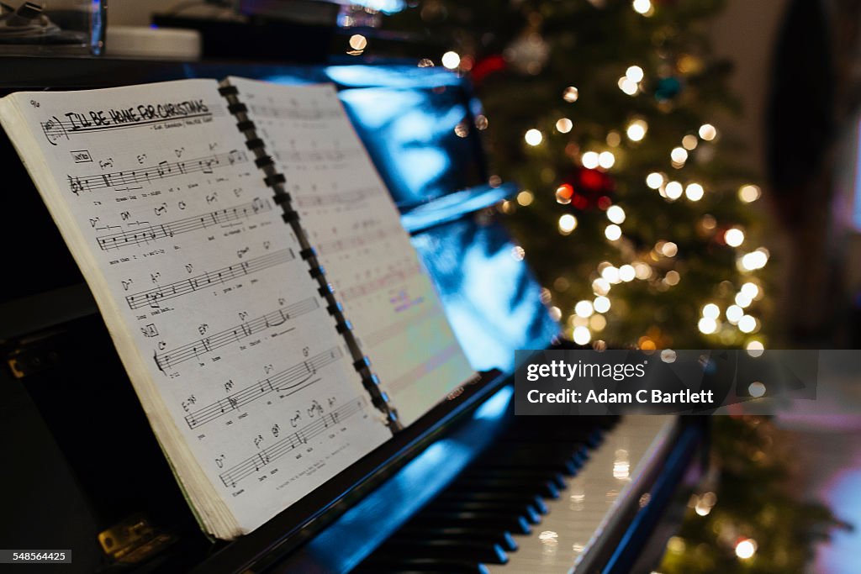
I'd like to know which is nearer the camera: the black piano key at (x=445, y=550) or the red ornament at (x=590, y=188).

black piano key

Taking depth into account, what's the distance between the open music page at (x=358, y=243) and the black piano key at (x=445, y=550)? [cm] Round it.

22

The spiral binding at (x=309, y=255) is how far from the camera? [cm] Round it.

88

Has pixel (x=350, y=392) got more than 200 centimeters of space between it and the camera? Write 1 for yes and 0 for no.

0

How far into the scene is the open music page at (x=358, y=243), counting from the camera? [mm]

930

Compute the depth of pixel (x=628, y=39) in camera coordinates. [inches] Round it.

73

